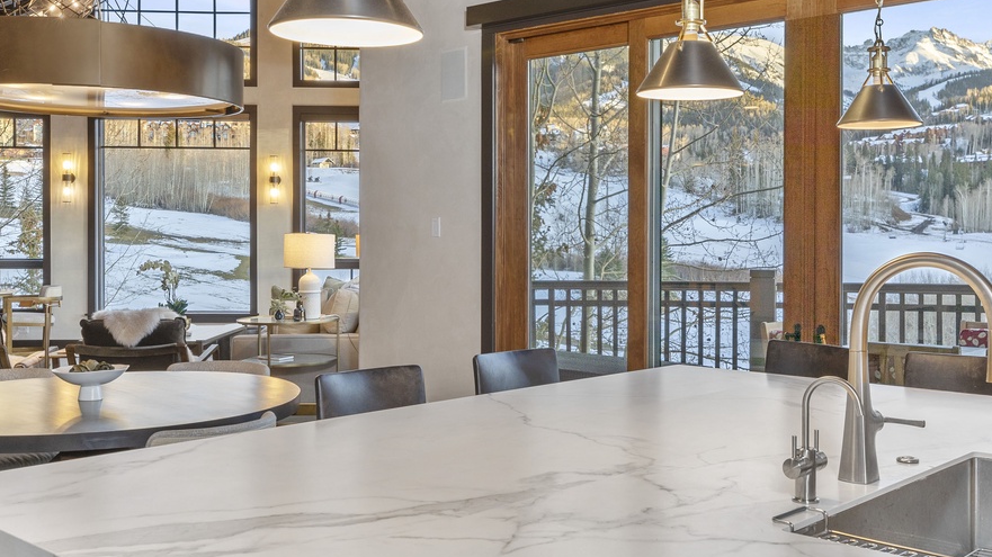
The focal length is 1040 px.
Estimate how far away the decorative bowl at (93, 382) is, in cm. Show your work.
Edge pixels: (53, 372), (126, 370)
Real span ≈ 25.1 cm
Span in the image = √((126 − 53)² + (372 − 370)²) = 73 px
Distance from the camera = focal length × real span ÷ span in the image = 1040 × 25.1 ÷ 73 = 357.6 cm
